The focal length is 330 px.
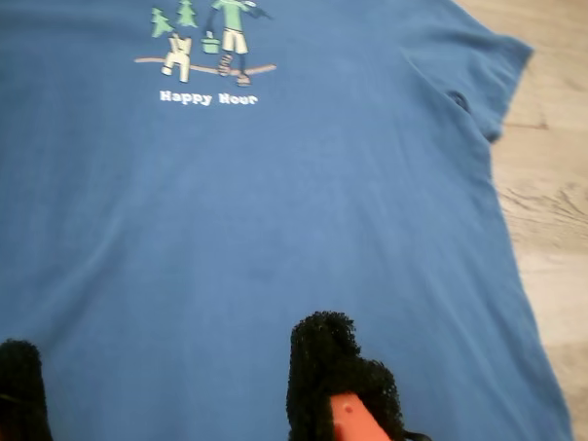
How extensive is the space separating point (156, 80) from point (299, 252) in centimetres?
17.7

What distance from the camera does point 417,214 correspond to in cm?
26.8

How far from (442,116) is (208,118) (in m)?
0.204

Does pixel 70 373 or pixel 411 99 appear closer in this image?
pixel 70 373

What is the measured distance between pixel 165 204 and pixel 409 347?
7.62 inches

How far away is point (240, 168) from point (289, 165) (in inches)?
1.51

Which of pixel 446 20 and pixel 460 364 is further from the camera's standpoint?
pixel 446 20

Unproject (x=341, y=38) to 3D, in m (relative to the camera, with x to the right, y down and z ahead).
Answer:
(0.044, -0.170, 0.311)

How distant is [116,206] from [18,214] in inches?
2.31

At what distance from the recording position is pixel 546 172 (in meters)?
0.353

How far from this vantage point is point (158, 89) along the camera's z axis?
10.02 inches

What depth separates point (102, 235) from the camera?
0.686ft

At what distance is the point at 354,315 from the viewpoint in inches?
9.08

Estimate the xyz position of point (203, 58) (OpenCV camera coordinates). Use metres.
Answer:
(-0.076, -0.136, 0.273)

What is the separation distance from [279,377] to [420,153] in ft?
0.685

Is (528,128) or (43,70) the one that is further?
(528,128)

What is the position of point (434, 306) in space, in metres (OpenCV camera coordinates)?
(0.101, 0.061, 0.246)

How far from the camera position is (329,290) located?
0.232m

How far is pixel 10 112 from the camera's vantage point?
0.220 m

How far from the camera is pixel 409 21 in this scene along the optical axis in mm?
337

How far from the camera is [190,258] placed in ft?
0.713
